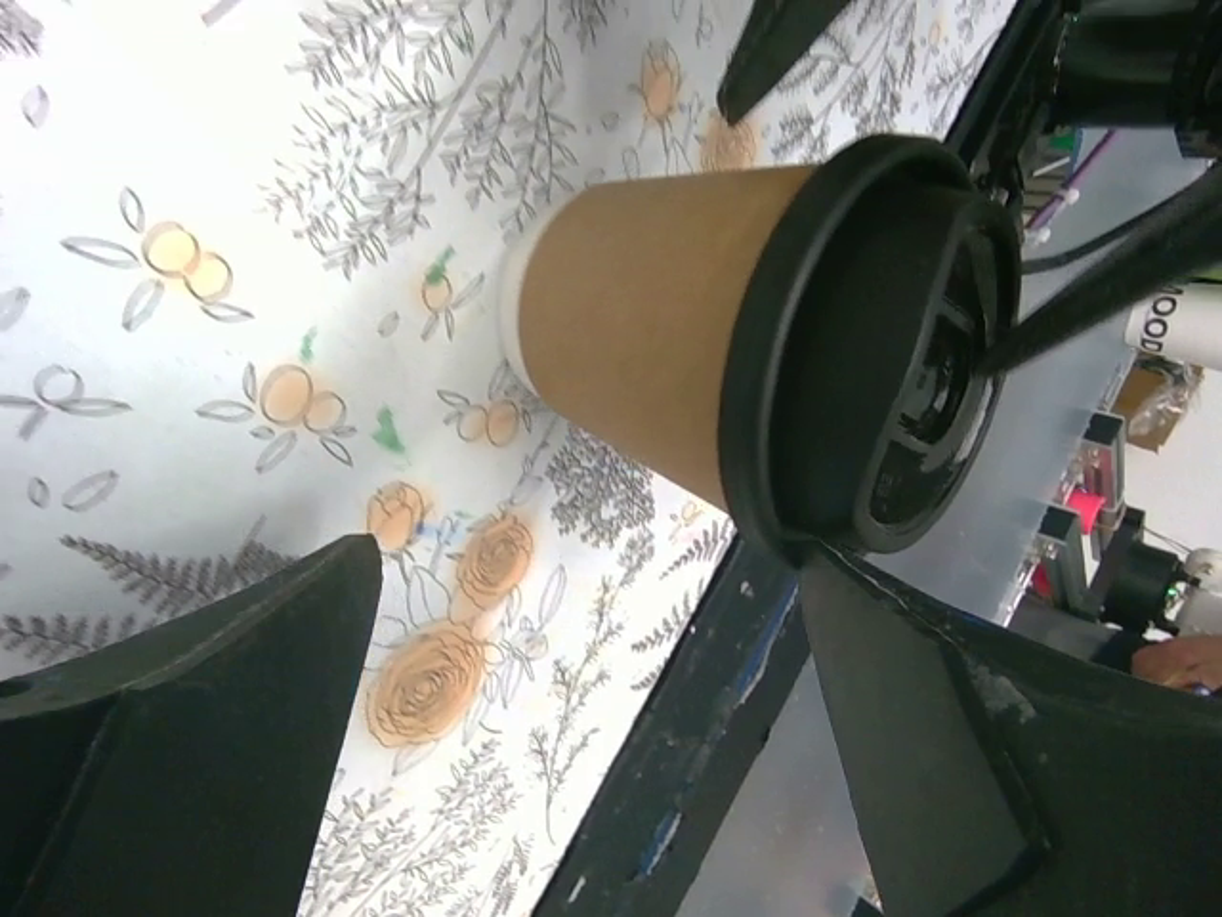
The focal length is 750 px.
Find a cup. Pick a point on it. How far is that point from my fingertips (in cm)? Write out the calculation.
Where the fingertips would meet: pixel (589, 556), depth ≈ 14.9 cm
Cup: pixel (770, 333), depth ≈ 12.4 cm
Ahead = object depth - fingertip depth = 12.4 - 14.9 = -2.5 cm
Right of the fingertips ≈ 3.0 cm
Down from the fingertips ≈ -4.0 cm
Distance = √(ahead² + right² + down²) = √((-2.5)² + 3.0² + (-4.0)²) = 5.6 cm
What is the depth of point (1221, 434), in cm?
185.9
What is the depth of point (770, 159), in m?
0.254
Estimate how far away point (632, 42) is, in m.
0.198
